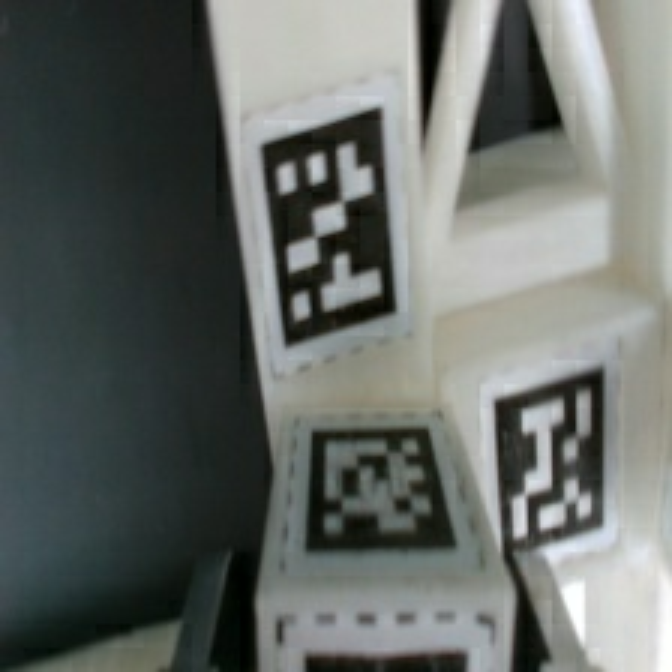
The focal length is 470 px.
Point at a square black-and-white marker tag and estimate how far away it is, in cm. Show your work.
Location: (325, 172)
Edge pixels: (255, 236), (404, 216)
Size in pixels = sqrt((404 - 255)^2 + (236 - 216)^2) = 150 px
Physical size: about 2.5 cm
Depth = focal length * physical size / size in pixels = 470 * 2.5 / 150 = 7.8 cm
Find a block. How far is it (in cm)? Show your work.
Location: (382, 550)
Edge pixels: (265, 543), (493, 543)
Size in pixels = 493 - 265 = 228 px
Physical size: about 3.0 cm
Depth = focal length * physical size / size in pixels = 470 * 3.0 / 228 = 6.2 cm
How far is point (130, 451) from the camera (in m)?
0.195
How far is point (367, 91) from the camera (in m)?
0.076
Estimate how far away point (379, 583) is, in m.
0.058
